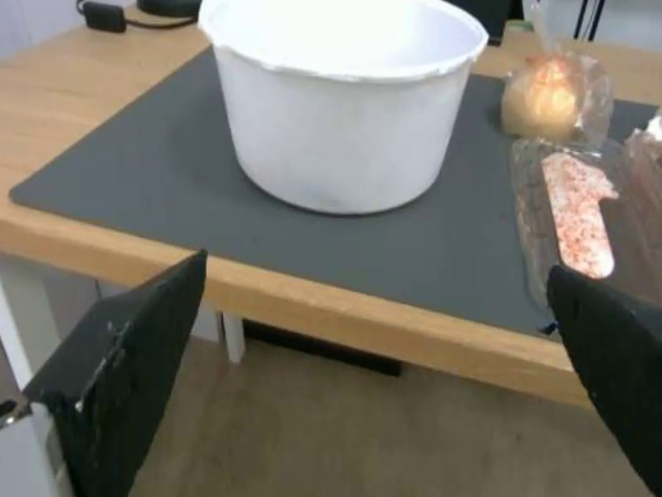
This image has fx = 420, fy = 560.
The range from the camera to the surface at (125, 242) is 30.1 cm.
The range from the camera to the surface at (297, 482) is 98.3 cm.
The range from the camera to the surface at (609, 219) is 31.1 cm.
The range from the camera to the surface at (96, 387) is 7.3 cm.
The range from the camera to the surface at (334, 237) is 31.2 cm.
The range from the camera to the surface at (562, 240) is 30.0 cm.
